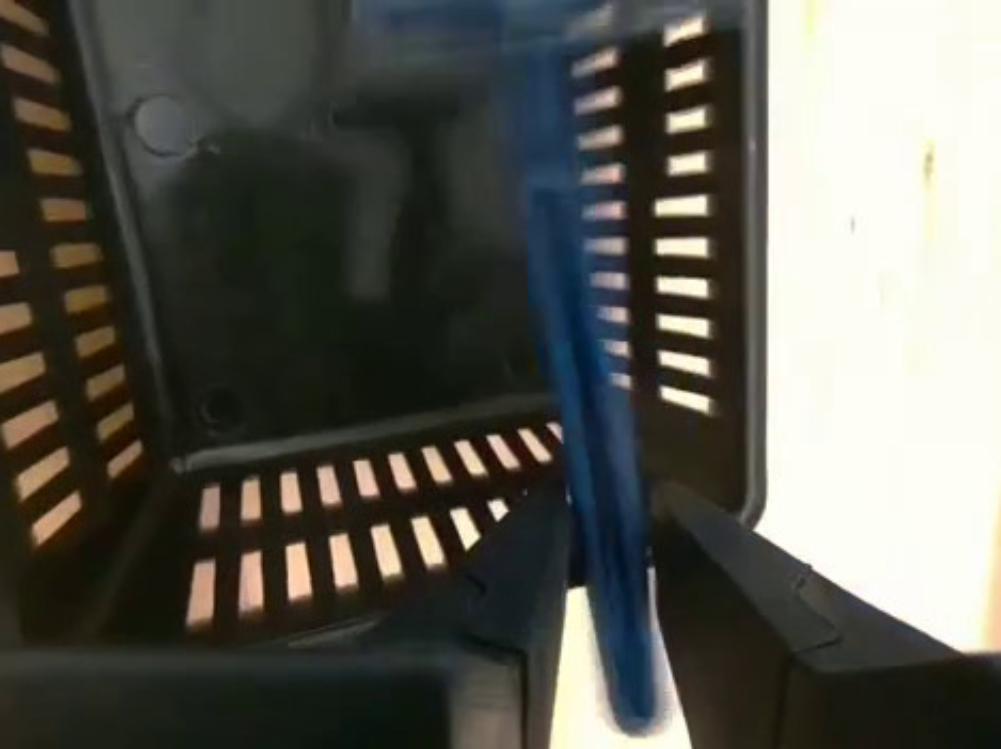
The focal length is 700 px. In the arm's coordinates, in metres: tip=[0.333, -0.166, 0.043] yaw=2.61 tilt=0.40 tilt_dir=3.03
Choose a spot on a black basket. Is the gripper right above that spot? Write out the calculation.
Black basket: at (173, 504)
Going straight down, the gripper lands at: (624, 504)
Gap right in the image ≈ -0.070 m
Gap up in the image ≈ -0.006 m
Image right, in the arm's axes = (cos(yaw), sin(yaw)) = (cos(2.61), sin(2.61)) = (-0.862, 0.507)
Image up, in the arm's axes = (-sin(yaw), cos(yaw)) = (-0.507, -0.862)
Move = gap right × image right + gap up × image up = -0.070 × (-0.862, 0.507) + (-0.006) × (-0.507, -0.862) = (0.063, -0.030) m
New position = tip + move = (0.333, -0.166) + (0.063, -0.030) = (0.396, -0.196) m
Distance to move = √(0.063² + (-0.030)²) = 0.070 m
Lined up (within 0.02 m)? 0.070 ≥ 0.02, so no
